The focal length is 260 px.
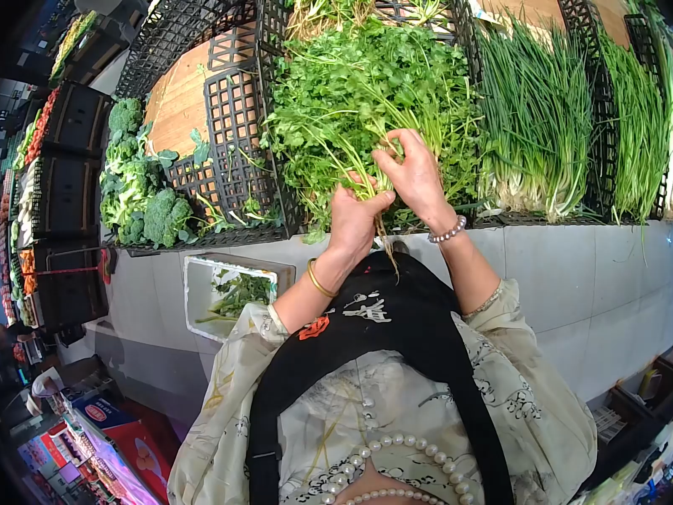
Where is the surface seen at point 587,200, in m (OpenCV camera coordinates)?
(0.651, -0.142, 0.425)

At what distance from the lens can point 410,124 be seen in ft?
1.168

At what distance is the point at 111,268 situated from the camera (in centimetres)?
162.3

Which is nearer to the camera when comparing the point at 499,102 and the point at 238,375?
the point at 238,375

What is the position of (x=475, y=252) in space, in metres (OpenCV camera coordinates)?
(0.180, 0.000, 0.305)

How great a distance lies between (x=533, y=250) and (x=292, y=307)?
50.10 inches

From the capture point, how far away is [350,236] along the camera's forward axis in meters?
0.327

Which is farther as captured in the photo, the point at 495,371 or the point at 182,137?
the point at 182,137

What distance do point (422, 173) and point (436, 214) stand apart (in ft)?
0.179

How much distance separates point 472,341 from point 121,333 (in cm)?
256.3

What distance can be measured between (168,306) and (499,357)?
203.0 centimetres

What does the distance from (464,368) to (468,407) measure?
41 millimetres

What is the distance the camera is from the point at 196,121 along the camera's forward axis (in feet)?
1.634

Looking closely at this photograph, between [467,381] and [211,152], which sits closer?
[467,381]

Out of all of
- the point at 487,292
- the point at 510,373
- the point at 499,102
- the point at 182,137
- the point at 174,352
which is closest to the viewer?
the point at 510,373

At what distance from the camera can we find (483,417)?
5.71 inches

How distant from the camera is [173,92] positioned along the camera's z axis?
1.528 ft

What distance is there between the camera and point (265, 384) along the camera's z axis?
0.232 m

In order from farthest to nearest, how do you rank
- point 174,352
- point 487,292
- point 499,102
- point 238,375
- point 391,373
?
1. point 174,352
2. point 499,102
3. point 487,292
4. point 238,375
5. point 391,373

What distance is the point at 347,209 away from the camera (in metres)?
0.335

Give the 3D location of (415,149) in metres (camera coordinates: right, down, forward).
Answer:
(0.096, -0.128, 0.292)

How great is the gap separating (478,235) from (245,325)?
1.317m

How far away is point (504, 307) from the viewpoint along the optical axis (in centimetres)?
29.3
